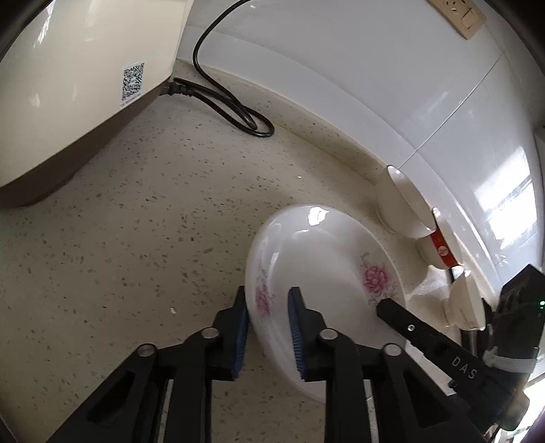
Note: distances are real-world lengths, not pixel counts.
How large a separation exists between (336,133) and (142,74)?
248 millimetres

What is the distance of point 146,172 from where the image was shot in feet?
0.432

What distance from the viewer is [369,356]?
0.065m

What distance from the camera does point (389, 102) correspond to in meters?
0.229

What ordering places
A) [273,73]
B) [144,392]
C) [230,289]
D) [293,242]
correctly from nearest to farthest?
[144,392], [230,289], [293,242], [273,73]

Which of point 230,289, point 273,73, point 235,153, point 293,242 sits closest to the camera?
point 230,289

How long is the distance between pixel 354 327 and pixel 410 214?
0.507 feet

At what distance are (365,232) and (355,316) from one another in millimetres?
67

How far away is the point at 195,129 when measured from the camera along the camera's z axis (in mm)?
181

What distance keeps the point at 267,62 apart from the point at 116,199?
236 mm

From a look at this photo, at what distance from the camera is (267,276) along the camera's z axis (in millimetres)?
128

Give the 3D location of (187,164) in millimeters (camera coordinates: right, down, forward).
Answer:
(-66, -45, 154)

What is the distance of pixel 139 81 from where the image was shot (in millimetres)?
97

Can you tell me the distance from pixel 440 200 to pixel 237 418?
45.4 cm

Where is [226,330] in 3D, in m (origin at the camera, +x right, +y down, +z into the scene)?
(-0.019, 0.045, 0.078)

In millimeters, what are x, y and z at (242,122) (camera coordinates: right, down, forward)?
(-32, -111, 221)

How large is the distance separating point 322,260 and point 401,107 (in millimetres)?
249

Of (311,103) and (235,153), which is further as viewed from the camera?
(311,103)

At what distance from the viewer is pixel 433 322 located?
7.89 inches

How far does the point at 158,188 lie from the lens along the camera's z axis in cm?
13.0

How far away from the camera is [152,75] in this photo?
0.350 ft

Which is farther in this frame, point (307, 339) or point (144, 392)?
point (307, 339)
